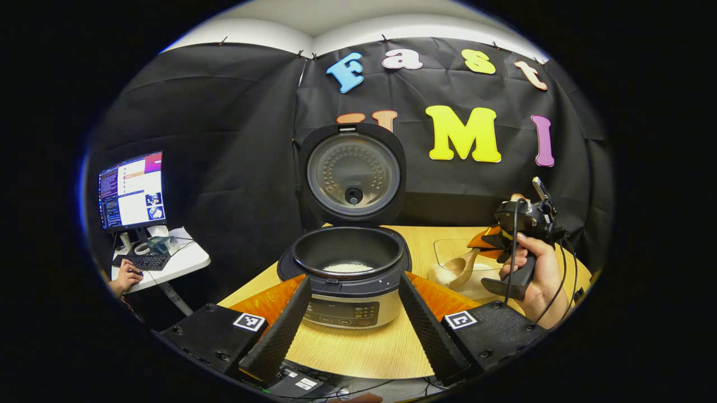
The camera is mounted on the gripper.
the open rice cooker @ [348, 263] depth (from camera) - 0.390m.
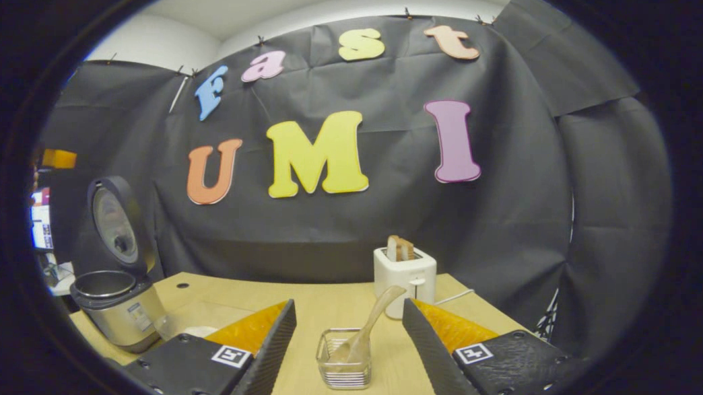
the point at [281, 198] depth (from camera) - 0.744m.
